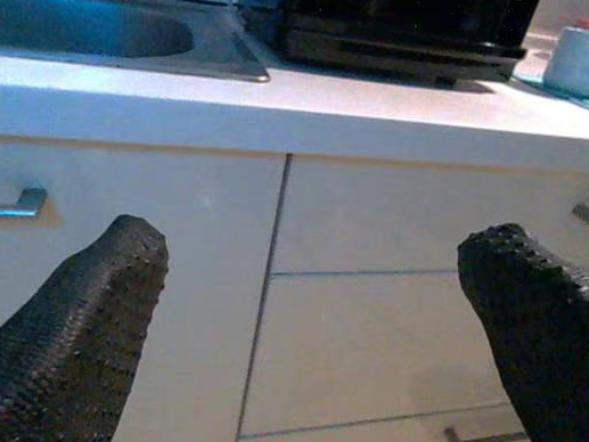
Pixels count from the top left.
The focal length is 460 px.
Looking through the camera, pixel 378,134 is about 0.376 m away.
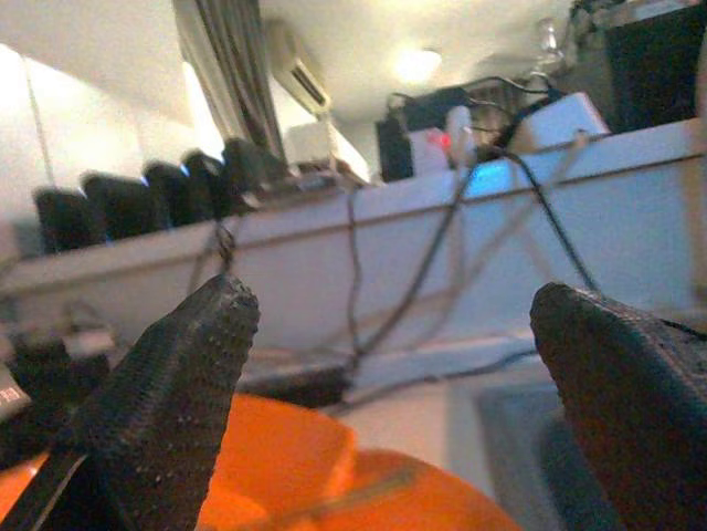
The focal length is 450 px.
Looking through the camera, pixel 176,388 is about 0.066 m away.
